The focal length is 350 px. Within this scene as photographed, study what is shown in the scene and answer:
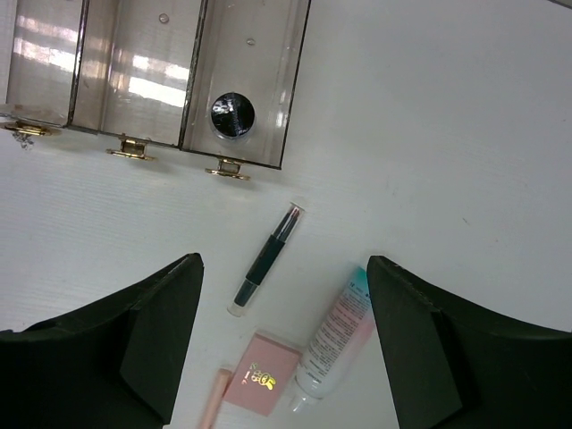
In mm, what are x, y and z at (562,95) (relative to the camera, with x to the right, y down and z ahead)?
(301, -127, 374)

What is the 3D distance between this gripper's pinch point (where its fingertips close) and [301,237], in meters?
0.202

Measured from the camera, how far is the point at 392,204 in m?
0.361

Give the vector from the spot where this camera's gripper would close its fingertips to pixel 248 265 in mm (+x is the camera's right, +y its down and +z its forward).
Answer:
(-33, 31, 197)

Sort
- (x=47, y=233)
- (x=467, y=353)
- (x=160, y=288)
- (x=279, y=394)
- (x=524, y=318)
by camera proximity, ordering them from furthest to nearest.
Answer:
(x=524, y=318)
(x=279, y=394)
(x=47, y=233)
(x=160, y=288)
(x=467, y=353)

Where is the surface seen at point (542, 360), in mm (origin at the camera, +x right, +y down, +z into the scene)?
(36, 20, 48)

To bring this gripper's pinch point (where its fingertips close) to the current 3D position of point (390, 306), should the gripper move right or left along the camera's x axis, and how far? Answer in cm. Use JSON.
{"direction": "right", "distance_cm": 3.6}

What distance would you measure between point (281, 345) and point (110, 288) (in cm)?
17.6

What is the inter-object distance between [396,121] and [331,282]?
0.576 ft

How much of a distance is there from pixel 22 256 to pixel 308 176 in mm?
272

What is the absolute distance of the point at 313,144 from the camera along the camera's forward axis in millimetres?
341

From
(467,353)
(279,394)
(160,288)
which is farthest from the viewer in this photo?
(279,394)

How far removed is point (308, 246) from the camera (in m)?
0.353

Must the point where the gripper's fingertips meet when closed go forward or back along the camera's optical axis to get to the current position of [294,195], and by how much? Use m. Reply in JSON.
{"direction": "forward", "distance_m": 0.195}

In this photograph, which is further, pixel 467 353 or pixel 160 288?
pixel 160 288

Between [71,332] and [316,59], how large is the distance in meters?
0.321

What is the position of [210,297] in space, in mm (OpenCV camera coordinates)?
(-71, 82, 344)

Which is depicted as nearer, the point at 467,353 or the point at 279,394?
the point at 467,353

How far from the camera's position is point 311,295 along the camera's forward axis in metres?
0.360

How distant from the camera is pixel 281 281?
13.91 inches

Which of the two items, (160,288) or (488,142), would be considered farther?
(488,142)

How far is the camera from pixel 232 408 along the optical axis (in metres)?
0.363

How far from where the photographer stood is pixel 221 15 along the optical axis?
0.313 metres

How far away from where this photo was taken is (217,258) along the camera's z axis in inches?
13.41

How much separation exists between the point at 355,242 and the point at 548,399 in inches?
12.23

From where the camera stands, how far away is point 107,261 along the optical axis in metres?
0.325

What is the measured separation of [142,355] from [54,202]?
0.281 metres
